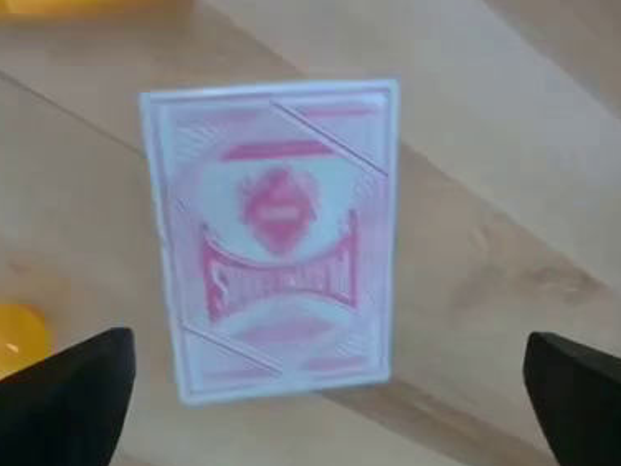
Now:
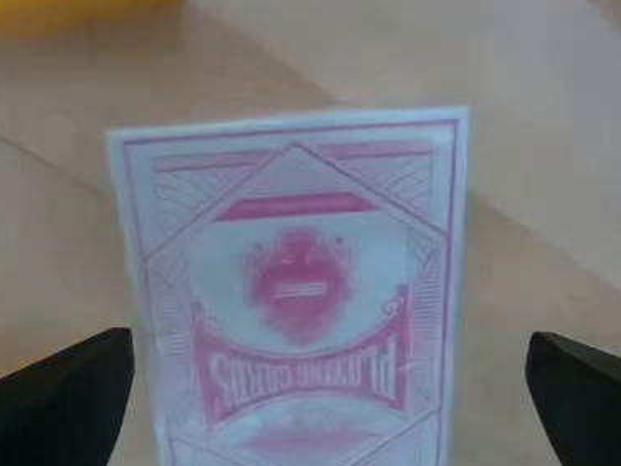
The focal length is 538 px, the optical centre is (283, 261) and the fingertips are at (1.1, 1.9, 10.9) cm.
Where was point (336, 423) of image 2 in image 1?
[306, 317]
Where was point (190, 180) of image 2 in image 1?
[199, 130]
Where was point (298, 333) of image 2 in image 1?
[277, 246]
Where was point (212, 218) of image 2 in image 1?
[215, 158]
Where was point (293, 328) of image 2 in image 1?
[273, 242]
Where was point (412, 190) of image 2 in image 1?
[359, 140]
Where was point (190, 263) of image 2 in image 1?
[199, 192]
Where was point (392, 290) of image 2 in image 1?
[345, 213]
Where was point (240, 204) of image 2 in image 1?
[235, 148]
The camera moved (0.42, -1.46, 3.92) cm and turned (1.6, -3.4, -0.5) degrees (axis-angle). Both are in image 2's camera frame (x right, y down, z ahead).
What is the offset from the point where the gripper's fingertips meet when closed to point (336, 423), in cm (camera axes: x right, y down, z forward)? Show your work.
In image 1: (306, 317)
Lens distortion: small
With the camera's turn undone = (306, 317) rotated by (-1.6, 3.4, 0.5) degrees = (338, 333)
Parallax in y = 333 - 423 = -90 px
Pixels from centre = 333 - 261 = 72 px
Depth = (focal length * move down - pixels from centre * move ahead) / parallax = (538 * (-1.46) - 72 * 3.92) / (-90) = (-785.48 - 282.24) / (-90) = -1067.72 / (-90) = 11.9 cm
Right of the camera = (x - centre x) * depth / focal length = (336 - 283) * 11.9 / 538 = 1.2 cm
Down from the camera = (y - centre y) * depth / focal length = (423 - 261) * 11.9 / 538 = 3.6 cm
Offset = (right, down, depth) - fingertips = (1.2, 3.6, 11.9) - (1.1, 1.9, 10.9) = (0.1, 1.7, 1.0) cm
Would the fingertips close on that exact spot? no
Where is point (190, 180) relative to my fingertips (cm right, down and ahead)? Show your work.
In image 1: (199, 130)
Lens distortion: small
With the camera's turn undone = (199, 130) rotated by (-1.6, 3.4, 0.5) degrees = (233, 146)
Parallax in x = 233 - 190 = 43 px
Pixels from centre = 233 - 283 = -50 px
Depth = (focal length * move right - pixels from centre * move ahead) / parallax = (538 * 0.42 - (-50) * 3.92) / 43 = (225.96 - (-196)) / 43 = 421.96 / 43 = 9.8 cm
Right of the camera = (x - centre x) * depth / focal length = (190 - 283) * 9.8 / 538 = -1.7 cm
Down from the camera = (y - centre y) * depth / focal length = (180 - 261) * 9.8 / 538 = -1.5 cm
Offset = (right, down, depth) - fingertips = (-1.7, -1.5, 9.8) - (1.1, 1.9, 10.9) = (-2.8, -3.4, -1.1) cm
Would the fingertips close on that exact spot? no
